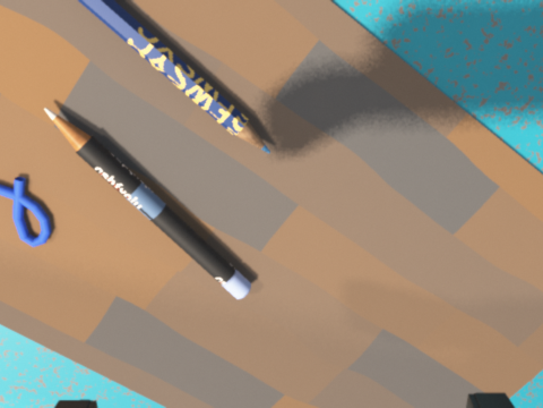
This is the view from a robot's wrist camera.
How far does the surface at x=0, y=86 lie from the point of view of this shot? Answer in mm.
About 227 millimetres
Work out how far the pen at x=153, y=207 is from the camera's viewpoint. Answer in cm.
About 24.0 centimetres
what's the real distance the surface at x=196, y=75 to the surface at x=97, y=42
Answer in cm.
About 3.9 centimetres
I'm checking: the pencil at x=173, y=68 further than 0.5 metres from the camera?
Nope
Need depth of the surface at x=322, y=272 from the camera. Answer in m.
About 0.265 metres
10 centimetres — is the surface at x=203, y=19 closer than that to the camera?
Nope
